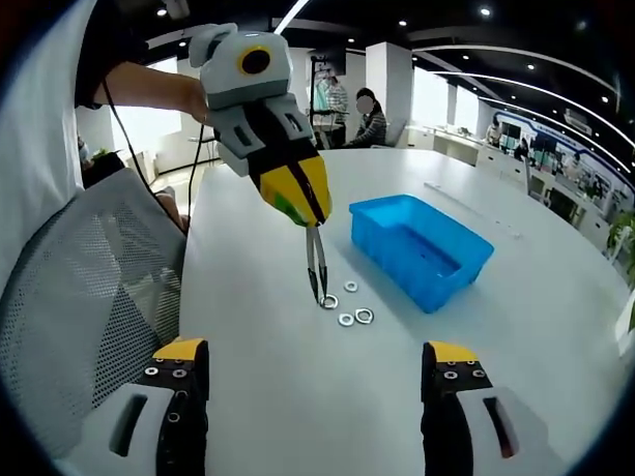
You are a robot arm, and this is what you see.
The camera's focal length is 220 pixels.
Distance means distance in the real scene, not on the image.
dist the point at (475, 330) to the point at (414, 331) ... 7.4 cm.
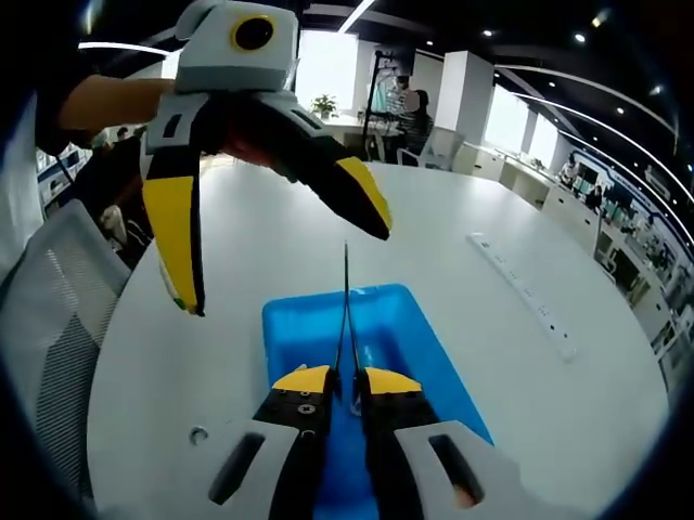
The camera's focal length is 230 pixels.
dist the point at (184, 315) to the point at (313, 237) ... 20.6 cm.
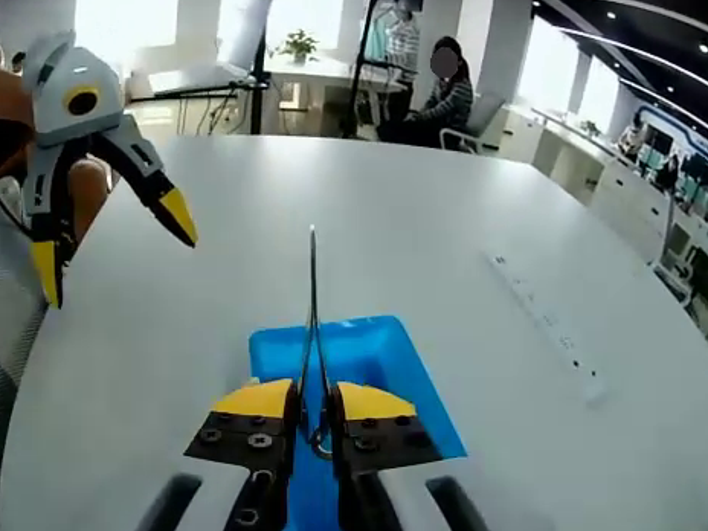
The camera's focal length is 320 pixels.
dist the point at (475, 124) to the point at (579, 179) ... 141.6 cm.
